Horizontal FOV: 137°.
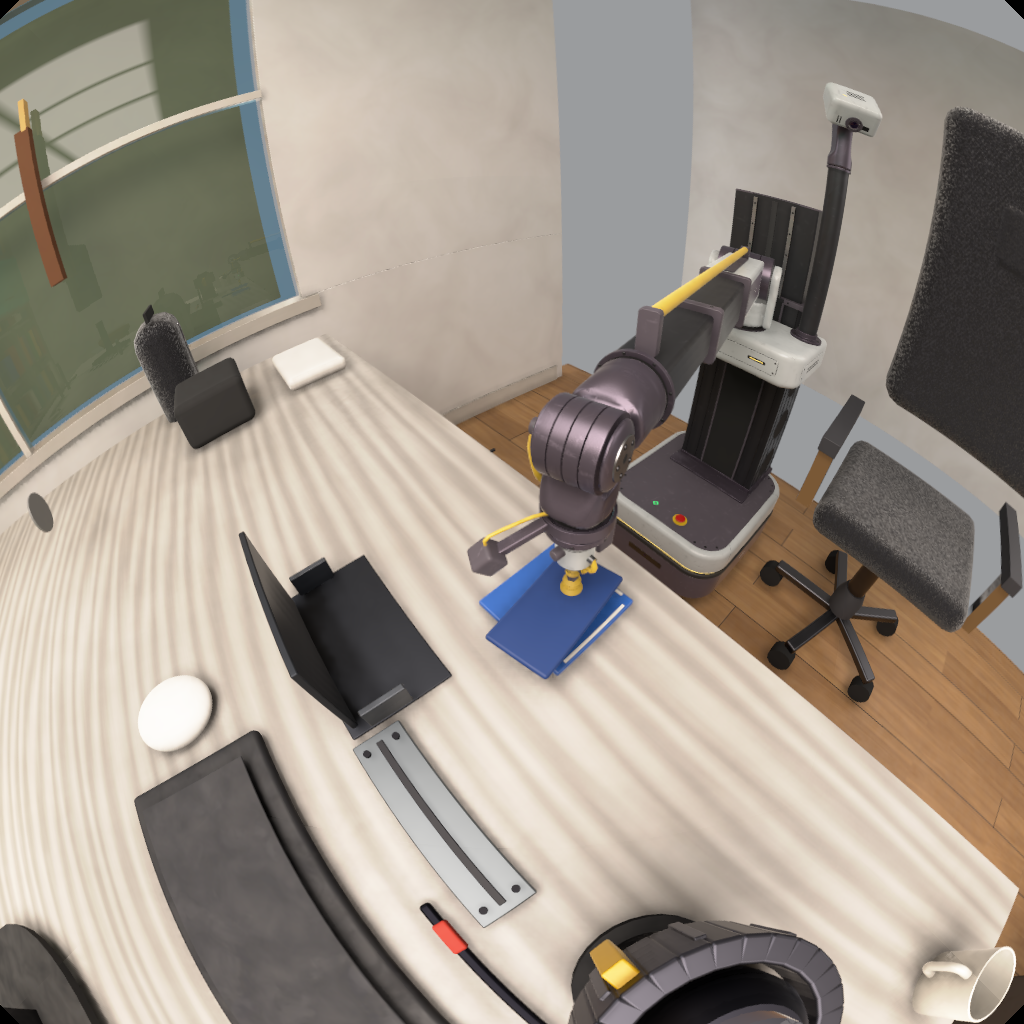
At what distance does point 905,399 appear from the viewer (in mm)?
543

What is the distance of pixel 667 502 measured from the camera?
1309 mm

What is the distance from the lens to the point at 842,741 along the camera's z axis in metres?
0.327

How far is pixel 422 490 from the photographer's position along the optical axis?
645mm

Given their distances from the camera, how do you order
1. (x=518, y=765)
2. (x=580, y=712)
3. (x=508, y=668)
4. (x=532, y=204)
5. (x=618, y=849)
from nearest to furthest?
(x=618, y=849) → (x=518, y=765) → (x=580, y=712) → (x=508, y=668) → (x=532, y=204)

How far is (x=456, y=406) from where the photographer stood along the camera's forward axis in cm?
206.4

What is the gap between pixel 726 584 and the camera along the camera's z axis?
4.470 feet

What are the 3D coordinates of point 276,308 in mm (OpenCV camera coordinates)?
(-841, -727, 1250)

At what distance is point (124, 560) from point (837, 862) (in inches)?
44.76

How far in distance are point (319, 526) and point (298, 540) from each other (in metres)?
0.039

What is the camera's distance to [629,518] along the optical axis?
1334mm

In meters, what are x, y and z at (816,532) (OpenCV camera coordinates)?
(1.283, 0.086, 1.488)

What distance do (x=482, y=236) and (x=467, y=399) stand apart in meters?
0.807

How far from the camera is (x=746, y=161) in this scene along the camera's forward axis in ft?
5.814

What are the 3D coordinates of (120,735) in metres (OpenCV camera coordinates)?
(-0.529, 0.302, 0.347)

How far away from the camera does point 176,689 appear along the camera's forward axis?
0.375 metres

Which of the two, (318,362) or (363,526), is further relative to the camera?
(318,362)

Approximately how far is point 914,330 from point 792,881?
842 mm

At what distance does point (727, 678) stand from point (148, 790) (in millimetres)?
689

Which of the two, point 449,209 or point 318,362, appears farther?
point 449,209

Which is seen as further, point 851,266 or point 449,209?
point 851,266

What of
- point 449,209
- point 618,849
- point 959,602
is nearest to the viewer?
point 618,849

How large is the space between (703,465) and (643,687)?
119.6 cm
